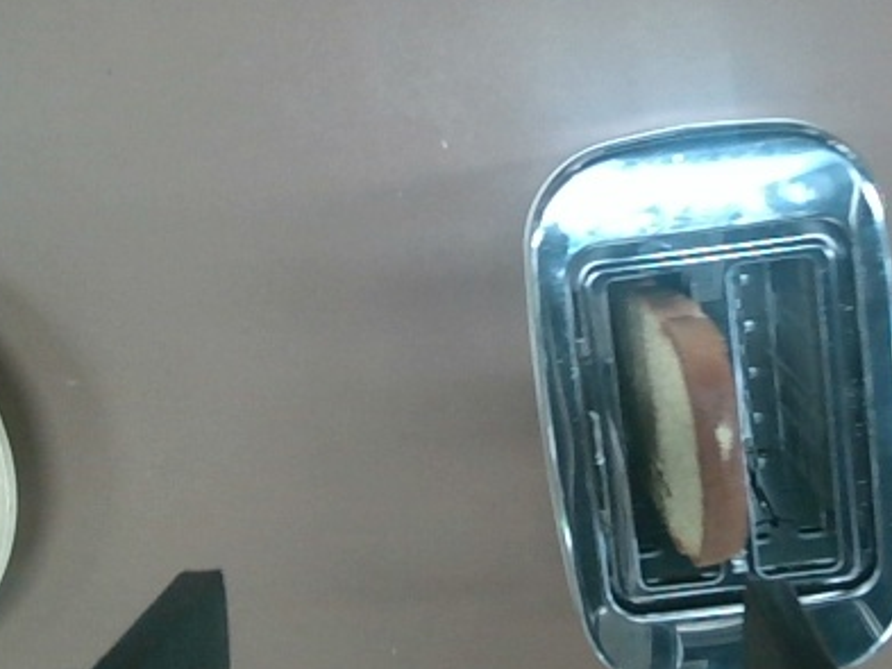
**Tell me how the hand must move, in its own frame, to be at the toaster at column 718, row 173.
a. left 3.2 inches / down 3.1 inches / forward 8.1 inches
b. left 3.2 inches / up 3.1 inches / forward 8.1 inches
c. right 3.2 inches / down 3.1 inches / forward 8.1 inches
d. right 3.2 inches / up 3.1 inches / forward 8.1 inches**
d

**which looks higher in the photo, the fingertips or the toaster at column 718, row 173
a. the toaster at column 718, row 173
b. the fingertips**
a

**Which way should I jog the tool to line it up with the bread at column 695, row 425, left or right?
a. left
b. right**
b

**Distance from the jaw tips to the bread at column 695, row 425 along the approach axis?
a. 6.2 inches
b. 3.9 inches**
a

